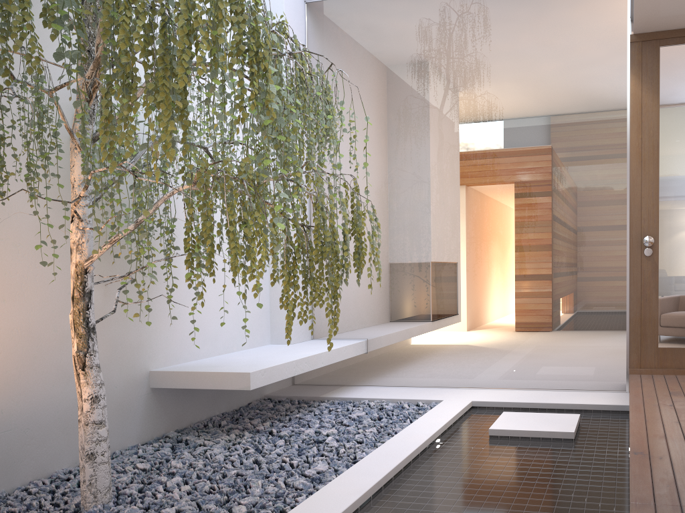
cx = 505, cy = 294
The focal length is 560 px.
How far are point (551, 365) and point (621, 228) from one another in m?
1.14

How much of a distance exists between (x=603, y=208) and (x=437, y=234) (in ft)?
4.23

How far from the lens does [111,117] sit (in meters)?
1.71

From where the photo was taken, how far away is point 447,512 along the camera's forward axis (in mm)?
2281

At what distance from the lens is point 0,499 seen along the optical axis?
247 centimetres

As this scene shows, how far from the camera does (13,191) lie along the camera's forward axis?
260cm

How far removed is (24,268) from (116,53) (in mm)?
1631

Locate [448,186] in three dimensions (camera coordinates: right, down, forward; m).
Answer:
(-0.43, -0.85, 4.40)

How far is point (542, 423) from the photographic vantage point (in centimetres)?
339

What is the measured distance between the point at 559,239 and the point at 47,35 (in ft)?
10.4

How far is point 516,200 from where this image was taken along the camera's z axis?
4.29 metres

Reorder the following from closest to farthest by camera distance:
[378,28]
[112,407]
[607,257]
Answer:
[112,407], [607,257], [378,28]

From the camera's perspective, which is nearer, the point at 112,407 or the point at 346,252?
the point at 346,252

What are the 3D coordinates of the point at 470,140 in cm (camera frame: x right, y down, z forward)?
(-26, -119, 434)

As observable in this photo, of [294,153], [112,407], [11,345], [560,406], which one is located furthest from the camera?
[560,406]

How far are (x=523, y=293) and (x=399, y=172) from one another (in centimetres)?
140

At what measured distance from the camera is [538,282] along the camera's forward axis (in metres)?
4.27

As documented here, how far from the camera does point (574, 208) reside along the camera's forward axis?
4190 mm

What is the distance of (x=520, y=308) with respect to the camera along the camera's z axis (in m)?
4.31

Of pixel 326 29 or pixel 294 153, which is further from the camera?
pixel 326 29

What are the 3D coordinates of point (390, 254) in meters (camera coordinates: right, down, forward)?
(-0.89, -0.32, 4.53)

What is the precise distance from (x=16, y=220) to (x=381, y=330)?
2434 millimetres

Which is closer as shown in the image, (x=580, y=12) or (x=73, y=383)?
(x=73, y=383)
